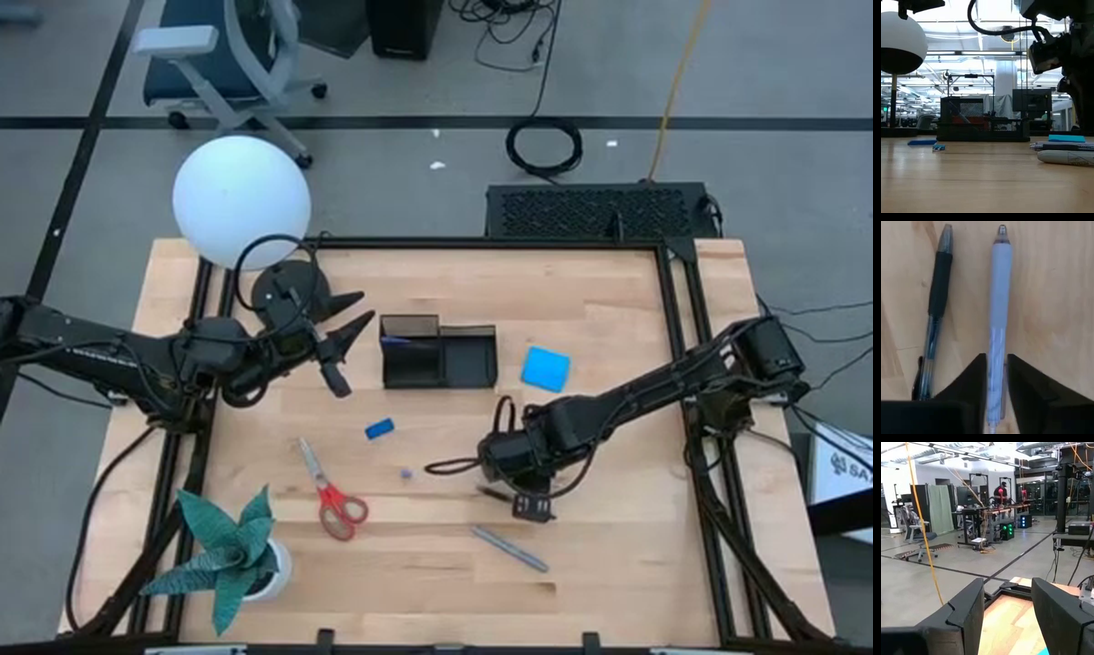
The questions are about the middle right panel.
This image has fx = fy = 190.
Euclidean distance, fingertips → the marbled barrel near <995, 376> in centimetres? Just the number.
1.3
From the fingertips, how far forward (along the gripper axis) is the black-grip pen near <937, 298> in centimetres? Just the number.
2.4
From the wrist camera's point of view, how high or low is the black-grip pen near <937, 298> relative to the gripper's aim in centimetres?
3.1 up
